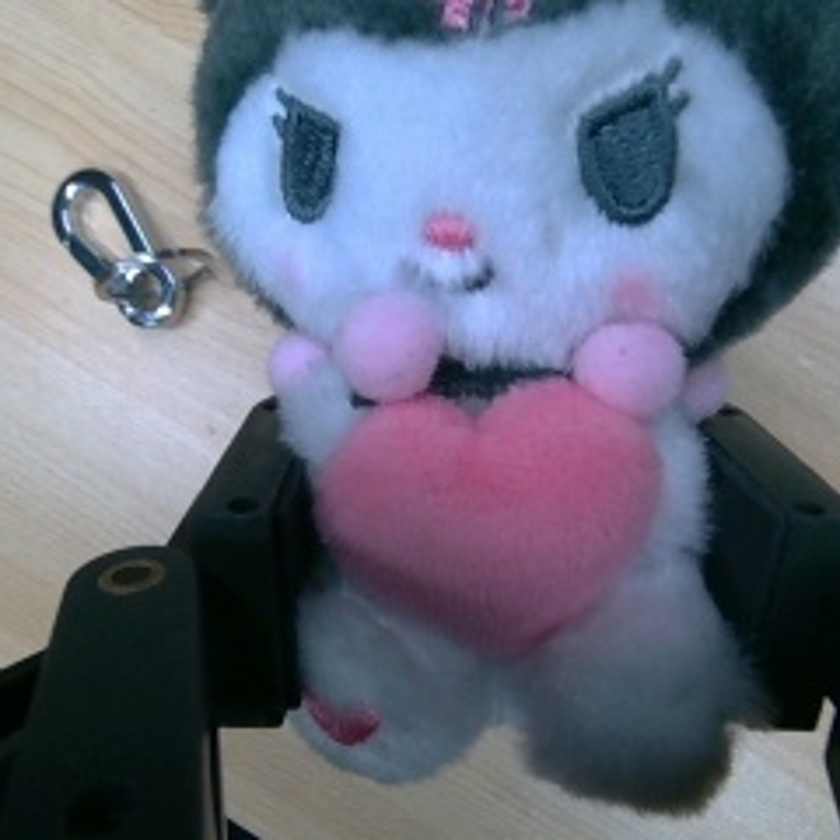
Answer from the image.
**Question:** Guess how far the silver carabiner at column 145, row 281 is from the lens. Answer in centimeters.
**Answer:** 19.8cm.

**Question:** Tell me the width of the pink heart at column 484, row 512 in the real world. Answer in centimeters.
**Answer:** 2.9cm.

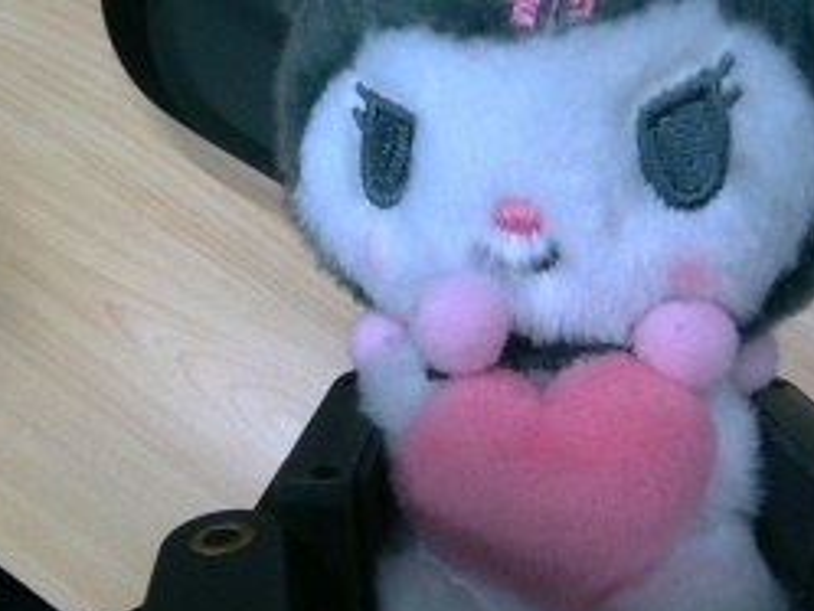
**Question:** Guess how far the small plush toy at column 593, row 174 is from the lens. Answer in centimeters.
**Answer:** 7.0cm.

